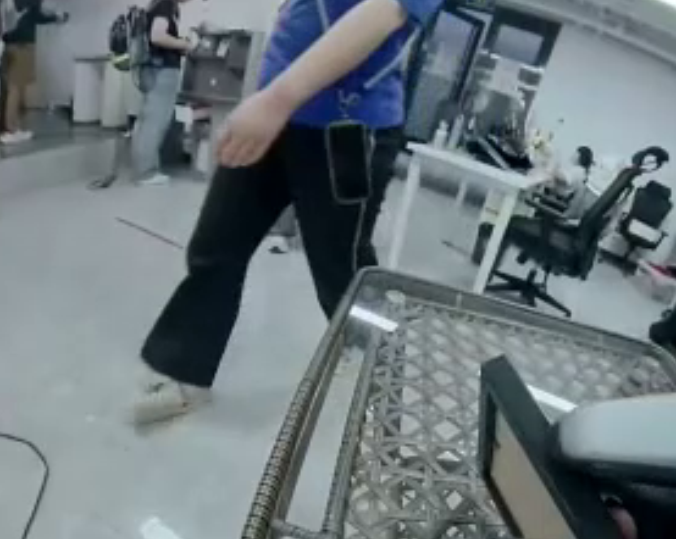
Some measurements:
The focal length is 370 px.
From the viewpoint of this shot, is pixel <318, 445> under 0.5 feet away? (yes/no)
Answer: no
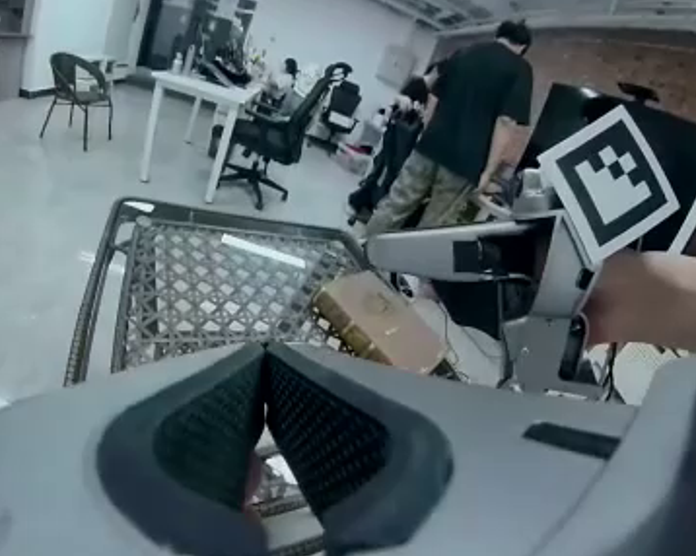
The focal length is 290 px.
From the viewpoint of this shot, is pixel <197, 10> under 6 feet away? (yes/no)
Answer: no
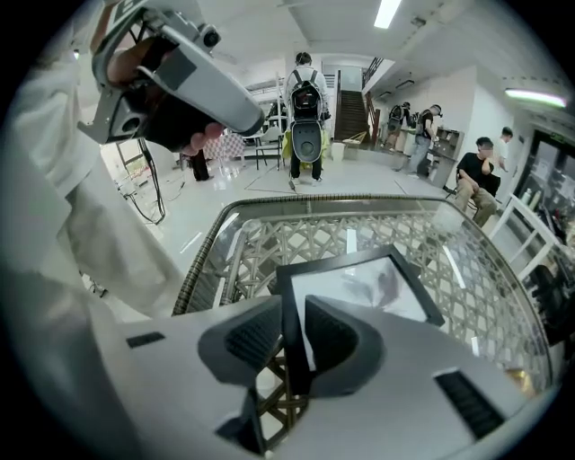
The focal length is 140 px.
From the viewpoint of this shot, is pixel <363, 153> under 5 feet away? (yes/no)
Answer: no
